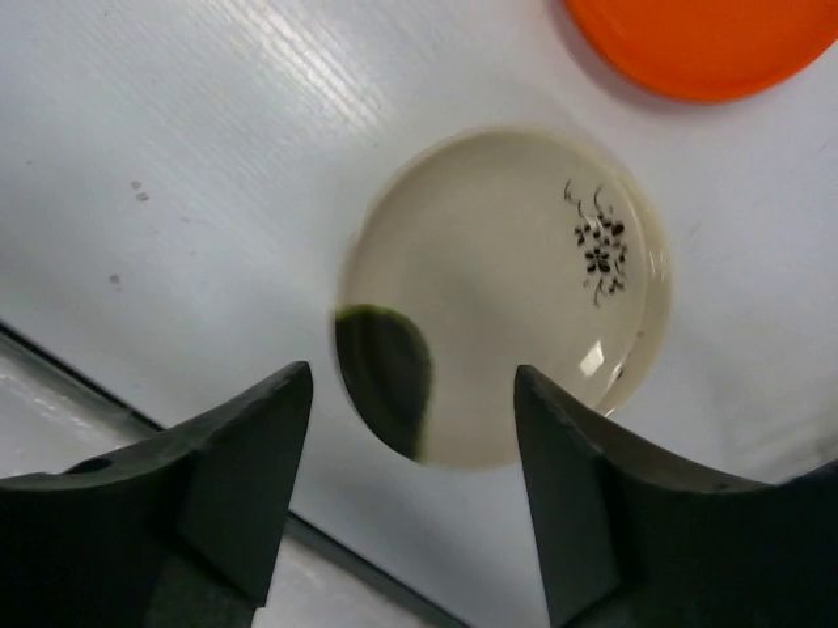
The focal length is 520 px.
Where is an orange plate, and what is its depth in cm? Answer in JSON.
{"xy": [711, 51], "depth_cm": 22.2}
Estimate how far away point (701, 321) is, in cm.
26.7
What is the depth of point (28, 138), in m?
0.200
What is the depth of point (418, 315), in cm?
24.2
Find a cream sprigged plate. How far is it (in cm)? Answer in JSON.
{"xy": [511, 251], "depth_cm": 24.1}
